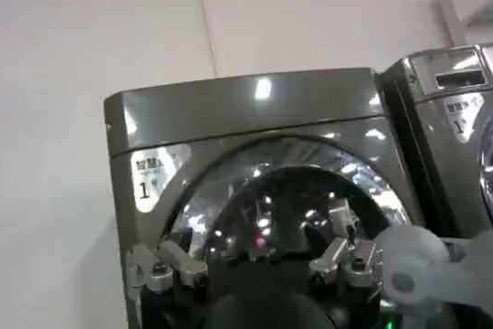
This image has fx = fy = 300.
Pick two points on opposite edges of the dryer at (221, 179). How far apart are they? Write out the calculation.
True size ≈ 63.6 cm
Edge pixels: (116, 214), (389, 126)
Apparent size = √((389 − 116)² + (214 − 126)²) = 287 px
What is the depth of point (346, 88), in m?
0.711
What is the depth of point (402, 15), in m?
1.829
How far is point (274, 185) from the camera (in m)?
0.588
